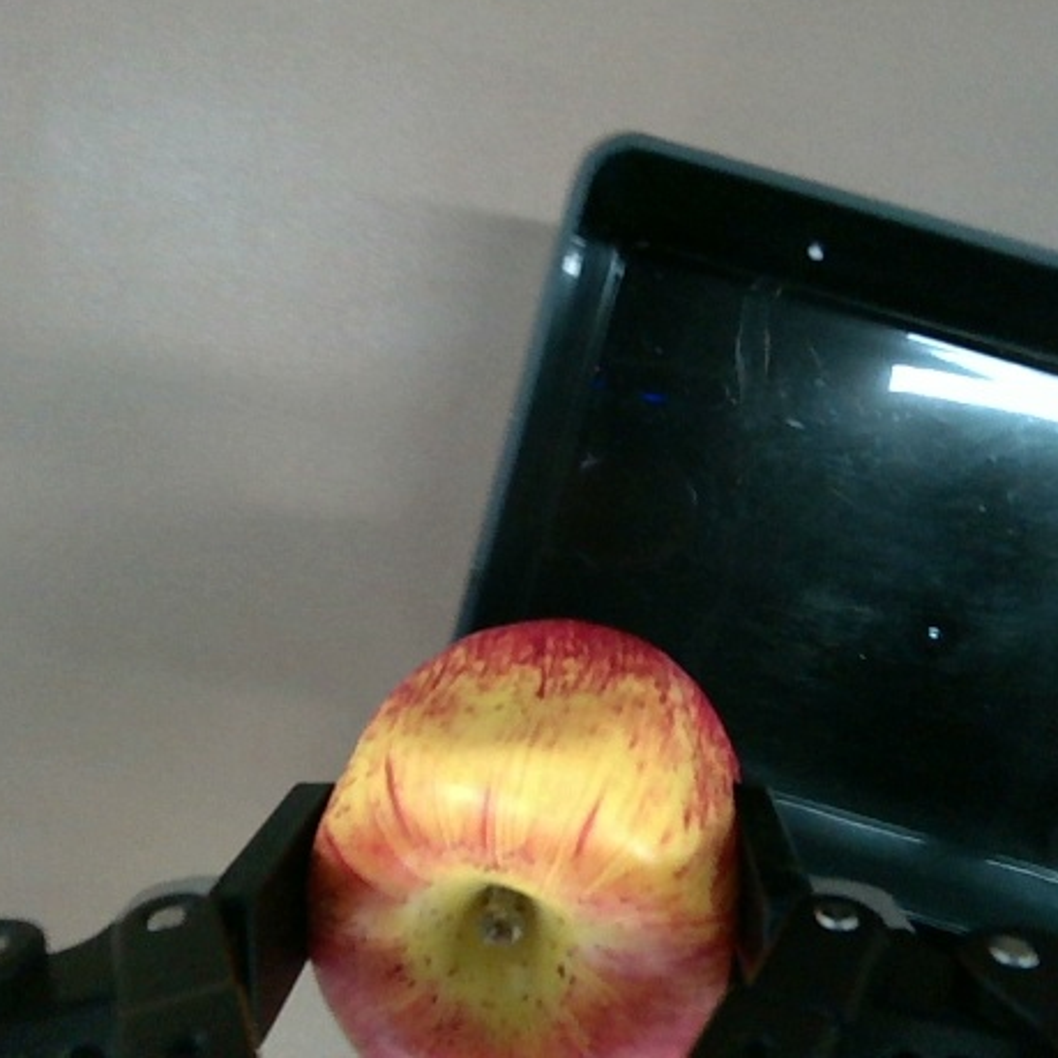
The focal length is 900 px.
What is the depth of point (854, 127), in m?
0.307
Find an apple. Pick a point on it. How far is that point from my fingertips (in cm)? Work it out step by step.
Where the fingertips would meet: pixel (529, 852), depth ≈ 16.4 cm
Apple: pixel (524, 837), depth ≈ 11.8 cm
Forward = object depth - fingertip depth = 11.8 - 16.4 = -4.6 cm
Right of the fingertips ≈ 0.2 cm
Down from the fingertips ≈ -1.9 cm
Straight-line distance = sqrt(forward^2 + right^2 + down^2) = sqrt((-4.6)^2 + 0.2^2 + (-1.9)^2) = 5.0 cm
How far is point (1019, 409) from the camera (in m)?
0.314
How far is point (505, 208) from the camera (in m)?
0.320
